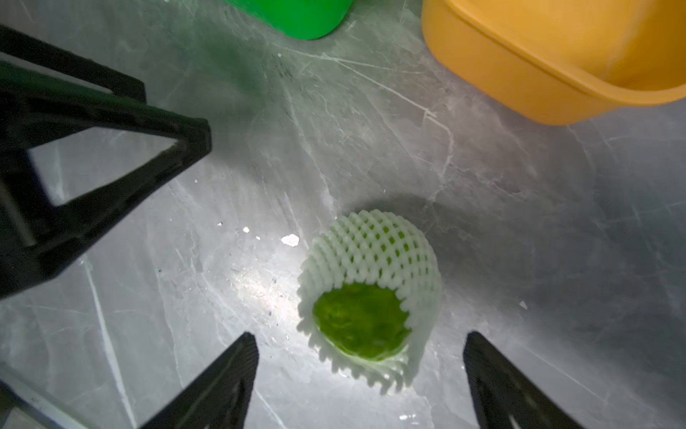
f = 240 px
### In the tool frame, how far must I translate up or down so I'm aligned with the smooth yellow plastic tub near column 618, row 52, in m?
It's 0.105 meters up in the gripper's frame.

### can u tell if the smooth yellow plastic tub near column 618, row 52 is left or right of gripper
My answer: right.

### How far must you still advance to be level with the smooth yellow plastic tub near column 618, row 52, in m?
Estimated 0.140 meters.

